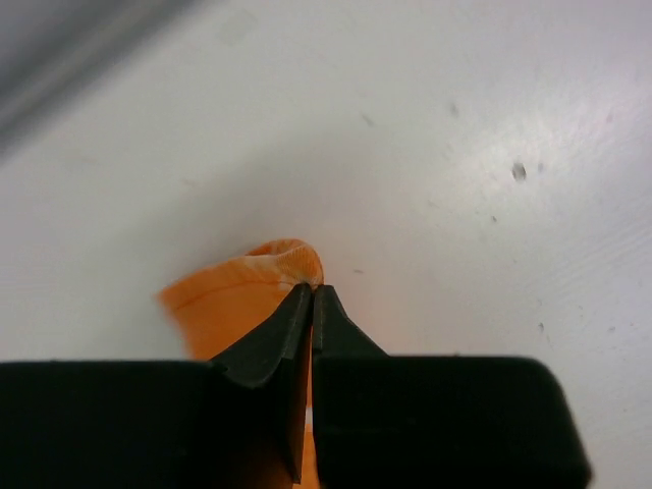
Q1. For this image, determine the depth of the spot at pixel (475, 148). Give it in mm. Roughly is fine.
A1. ~186 mm.

Q2. How far are the spot at pixel (133, 163) and the spot at pixel (475, 148) from each other? Give it in mm. Roughly is fine.
A2. ~181 mm.

Q3. Between the spot at pixel (517, 115) and the spot at pixel (230, 226), which is further from where the shot was taken?
A3. The spot at pixel (230, 226).

Q4. need distance the spot at pixel (517, 115) to the spot at pixel (346, 185)
Give it in mm. Roughly is fine.
A4. ~86 mm.

Q5. If I'm looking through this camera, how far away is the spot at pixel (133, 163)? Give it in mm. Roughly is fine.
A5. ~216 mm.

